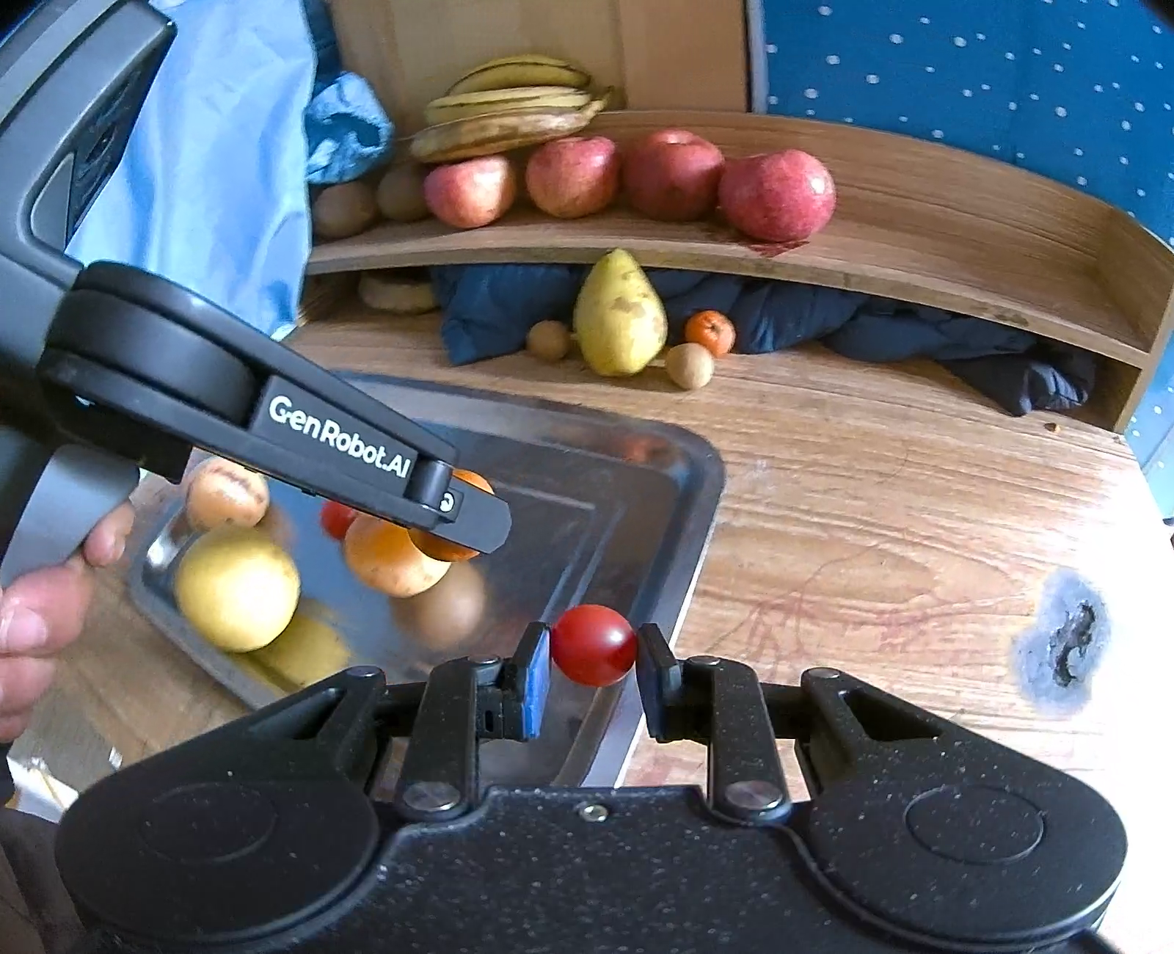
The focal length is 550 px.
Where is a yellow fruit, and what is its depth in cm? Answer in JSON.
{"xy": [238, 588], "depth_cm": 18.8}
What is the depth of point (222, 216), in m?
0.32
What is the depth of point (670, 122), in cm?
31.5
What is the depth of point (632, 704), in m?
0.18
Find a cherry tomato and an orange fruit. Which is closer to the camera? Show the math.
Cherry tomato: pixel (593, 641), depth ≈ 13.4 cm
Orange fruit: pixel (706, 329), depth ≈ 30.9 cm
Comparison: 13.4 < 30.9
Answer: cherry tomato
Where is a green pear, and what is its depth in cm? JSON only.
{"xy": [621, 326], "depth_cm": 28.5}
